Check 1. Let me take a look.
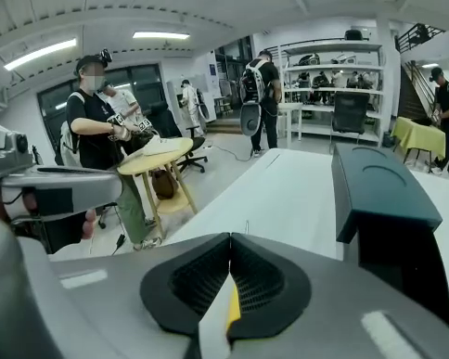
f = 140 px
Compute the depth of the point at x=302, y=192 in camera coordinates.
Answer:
0.27 metres
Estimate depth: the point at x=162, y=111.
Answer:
1.93 metres
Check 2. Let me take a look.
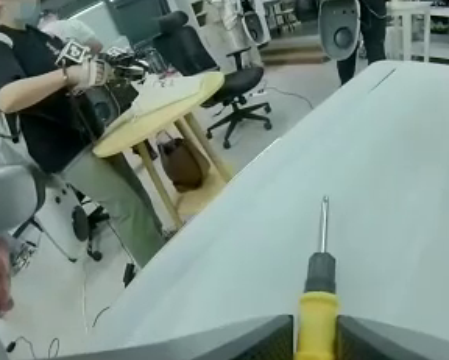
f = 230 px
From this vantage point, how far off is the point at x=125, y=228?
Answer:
1.17 metres
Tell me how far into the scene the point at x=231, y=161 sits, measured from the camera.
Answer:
1.95 metres
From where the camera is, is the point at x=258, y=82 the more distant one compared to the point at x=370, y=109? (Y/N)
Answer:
Y
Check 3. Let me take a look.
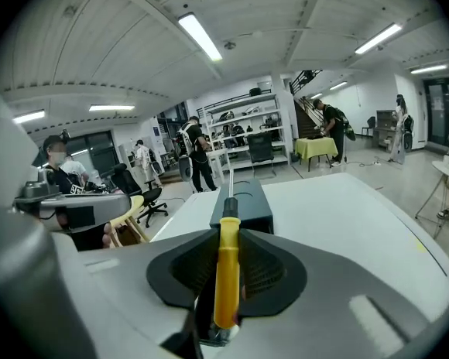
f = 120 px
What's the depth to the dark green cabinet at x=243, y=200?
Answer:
0.33 metres
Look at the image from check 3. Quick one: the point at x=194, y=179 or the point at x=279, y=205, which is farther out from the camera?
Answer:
the point at x=194, y=179
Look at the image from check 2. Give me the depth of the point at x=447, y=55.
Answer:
1.61 metres
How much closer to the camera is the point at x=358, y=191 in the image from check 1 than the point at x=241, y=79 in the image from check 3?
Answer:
2.65 metres
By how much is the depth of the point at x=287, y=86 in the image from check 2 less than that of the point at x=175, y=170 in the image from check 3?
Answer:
1.84 metres
